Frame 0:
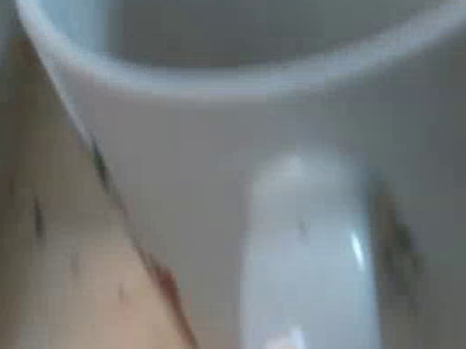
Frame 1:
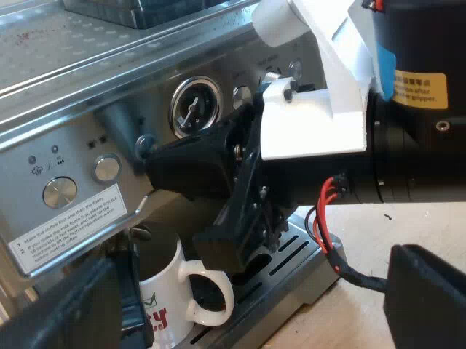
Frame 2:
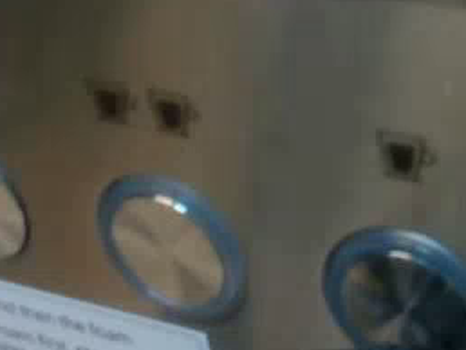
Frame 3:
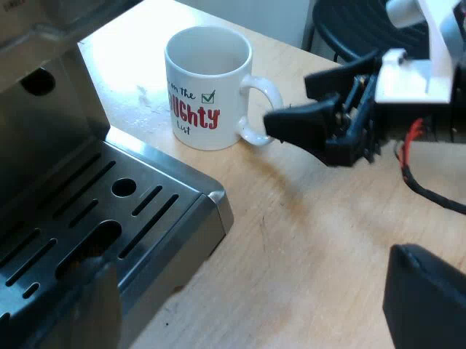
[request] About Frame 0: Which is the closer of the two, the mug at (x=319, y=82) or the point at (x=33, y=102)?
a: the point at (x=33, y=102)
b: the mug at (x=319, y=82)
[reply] b: the mug at (x=319, y=82)
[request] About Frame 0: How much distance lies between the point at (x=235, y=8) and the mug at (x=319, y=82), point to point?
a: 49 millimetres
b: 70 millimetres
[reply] b: 70 millimetres
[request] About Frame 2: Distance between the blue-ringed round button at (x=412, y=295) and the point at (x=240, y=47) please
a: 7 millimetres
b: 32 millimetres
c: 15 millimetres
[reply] b: 32 millimetres
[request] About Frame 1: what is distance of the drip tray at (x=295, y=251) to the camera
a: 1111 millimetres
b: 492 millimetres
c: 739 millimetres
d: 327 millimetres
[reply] b: 492 millimetres
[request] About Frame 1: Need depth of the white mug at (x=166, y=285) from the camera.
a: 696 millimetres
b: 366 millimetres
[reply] b: 366 millimetres
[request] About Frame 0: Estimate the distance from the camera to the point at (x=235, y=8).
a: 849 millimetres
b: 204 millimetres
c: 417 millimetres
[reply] b: 204 millimetres
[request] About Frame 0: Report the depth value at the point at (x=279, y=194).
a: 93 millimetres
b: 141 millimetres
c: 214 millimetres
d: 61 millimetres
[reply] b: 141 millimetres
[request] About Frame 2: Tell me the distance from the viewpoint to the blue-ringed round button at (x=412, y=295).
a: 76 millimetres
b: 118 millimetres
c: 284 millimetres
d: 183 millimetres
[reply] b: 118 millimetres
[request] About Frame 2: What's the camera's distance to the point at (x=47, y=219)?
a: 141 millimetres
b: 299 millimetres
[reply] a: 141 millimetres
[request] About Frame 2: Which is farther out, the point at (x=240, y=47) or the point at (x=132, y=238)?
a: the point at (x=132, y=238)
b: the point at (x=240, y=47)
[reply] a: the point at (x=132, y=238)
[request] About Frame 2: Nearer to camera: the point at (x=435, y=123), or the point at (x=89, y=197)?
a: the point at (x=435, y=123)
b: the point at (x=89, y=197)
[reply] a: the point at (x=435, y=123)
